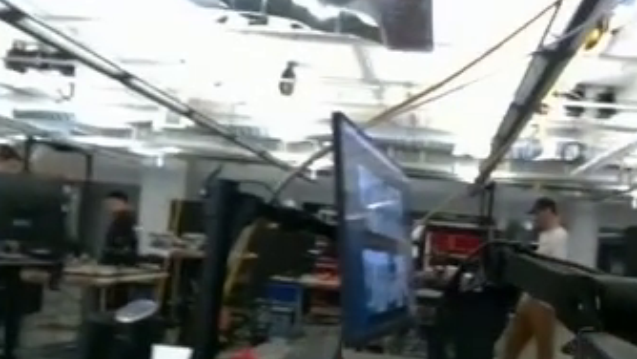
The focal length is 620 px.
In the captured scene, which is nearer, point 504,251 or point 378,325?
point 504,251

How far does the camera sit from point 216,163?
5.492 metres

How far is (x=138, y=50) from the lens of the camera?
4.916 m

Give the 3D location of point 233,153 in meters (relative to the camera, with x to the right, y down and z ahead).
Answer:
(-0.709, -0.207, 5.556)

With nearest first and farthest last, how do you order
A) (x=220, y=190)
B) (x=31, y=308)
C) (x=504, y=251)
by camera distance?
1. (x=504, y=251)
2. (x=220, y=190)
3. (x=31, y=308)

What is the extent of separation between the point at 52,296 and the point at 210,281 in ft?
12.546

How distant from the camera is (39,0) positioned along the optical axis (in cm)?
438.9

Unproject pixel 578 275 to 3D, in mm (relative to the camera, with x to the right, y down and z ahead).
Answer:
(242, 88, 542)

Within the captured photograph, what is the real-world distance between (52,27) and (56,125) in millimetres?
932

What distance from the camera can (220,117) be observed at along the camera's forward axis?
17.638 ft

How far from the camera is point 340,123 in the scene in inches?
44.97

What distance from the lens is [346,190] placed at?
1113 mm

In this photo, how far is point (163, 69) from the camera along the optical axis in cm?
499.3

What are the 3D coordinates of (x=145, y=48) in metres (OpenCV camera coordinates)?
(-1.238, -0.940, 4.884)

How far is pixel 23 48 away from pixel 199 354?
14.550 feet

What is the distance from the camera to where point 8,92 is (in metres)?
5.165

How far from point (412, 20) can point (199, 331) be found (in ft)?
9.781

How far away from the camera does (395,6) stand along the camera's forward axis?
12.076 ft

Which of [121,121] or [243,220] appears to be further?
[121,121]

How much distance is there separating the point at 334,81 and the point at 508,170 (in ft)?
5.120

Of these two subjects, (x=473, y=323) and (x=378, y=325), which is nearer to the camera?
(x=473, y=323)

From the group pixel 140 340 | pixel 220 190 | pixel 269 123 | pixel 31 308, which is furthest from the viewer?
pixel 269 123

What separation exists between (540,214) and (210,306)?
394.6cm
